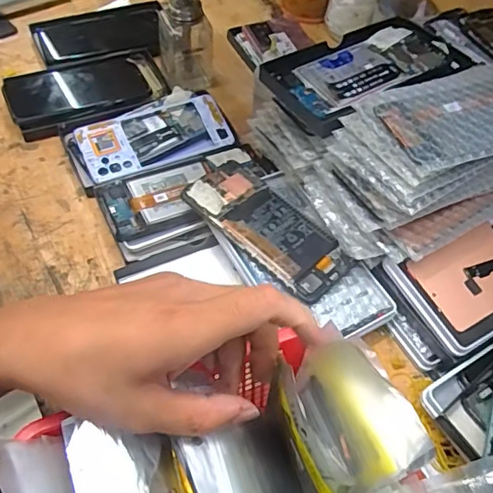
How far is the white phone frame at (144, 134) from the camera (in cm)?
54.7
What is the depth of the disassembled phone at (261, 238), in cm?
46.2
